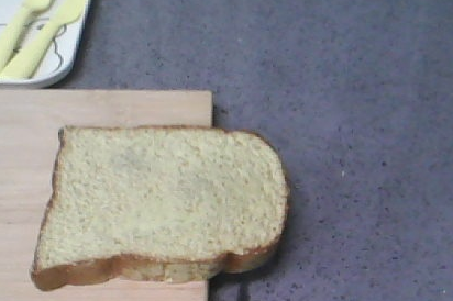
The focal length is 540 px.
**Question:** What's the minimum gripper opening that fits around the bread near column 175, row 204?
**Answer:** 13.9 cm

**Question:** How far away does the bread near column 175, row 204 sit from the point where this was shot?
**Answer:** 31.6 cm

